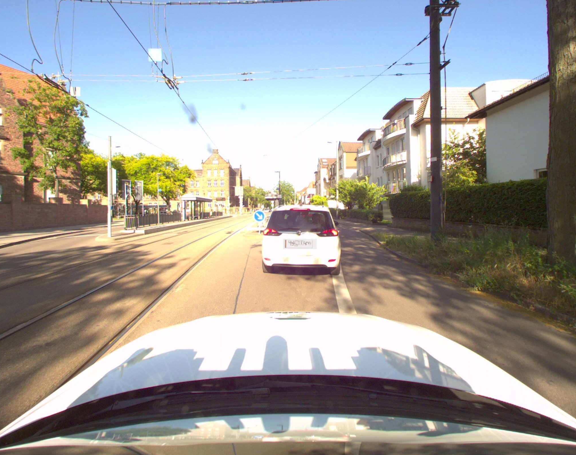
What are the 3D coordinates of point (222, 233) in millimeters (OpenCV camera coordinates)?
(-4170, 358, 17490)

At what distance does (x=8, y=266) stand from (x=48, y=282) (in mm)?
3499

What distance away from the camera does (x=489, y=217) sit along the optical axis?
1063 cm

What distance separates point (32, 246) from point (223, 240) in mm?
8601

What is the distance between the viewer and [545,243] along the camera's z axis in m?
4.90

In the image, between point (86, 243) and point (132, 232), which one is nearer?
point (86, 243)

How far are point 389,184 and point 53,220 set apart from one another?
31.3m

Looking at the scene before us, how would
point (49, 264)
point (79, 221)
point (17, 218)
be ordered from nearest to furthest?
point (49, 264)
point (17, 218)
point (79, 221)

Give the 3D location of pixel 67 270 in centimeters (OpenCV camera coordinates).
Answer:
(-592, 113, 743)

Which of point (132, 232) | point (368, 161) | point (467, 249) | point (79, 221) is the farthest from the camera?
point (368, 161)

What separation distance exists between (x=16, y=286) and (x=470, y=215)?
14674 mm

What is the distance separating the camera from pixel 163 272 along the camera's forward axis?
693 cm

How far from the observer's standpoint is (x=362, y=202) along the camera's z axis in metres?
30.2

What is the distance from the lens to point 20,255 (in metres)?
10.0

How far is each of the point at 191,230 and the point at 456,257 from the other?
60.7 feet

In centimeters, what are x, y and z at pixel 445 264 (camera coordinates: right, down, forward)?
(359, 81, 640)

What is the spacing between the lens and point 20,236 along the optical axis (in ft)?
54.0

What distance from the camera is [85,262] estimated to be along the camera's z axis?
28.2 ft

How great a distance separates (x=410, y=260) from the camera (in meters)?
8.22

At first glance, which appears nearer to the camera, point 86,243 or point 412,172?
point 86,243

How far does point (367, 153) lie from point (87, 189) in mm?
56867

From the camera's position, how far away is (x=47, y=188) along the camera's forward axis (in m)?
32.6
